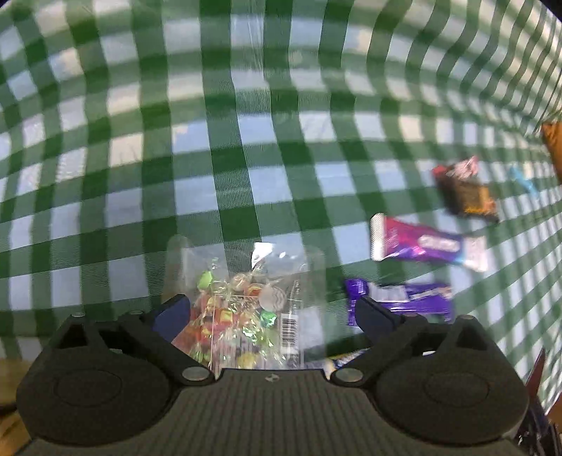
Find the real distance, not the image one, between the surface at <358, 212> and the dark brown bar seen at <466, 196>. Round it.
Answer:
approximately 14 centimetres
Find the real distance, not the image one, between the purple bar seen at <400, 301> and the purple-and-white bar seen at <424, 243>. Round it.
Answer:
approximately 6 centimetres
Find the real distance, not the image one, between the surface at <327, 140> and the surface at <190, 367>. Round it.
Answer:
approximately 21 centimetres
Find the real distance, not the image one, between the surface at <134, 154> and the surface at <423, 325>. Round it.
Answer:
approximately 23 centimetres
Find the real distance, not the image one, between the surface at <352, 298> and the surface at <91, 241>. Round it.
Answer:
approximately 21 centimetres
Compute the depth of the surface at <91, 241> in camera coordinates. Round it.
Answer:
approximately 17 centimetres
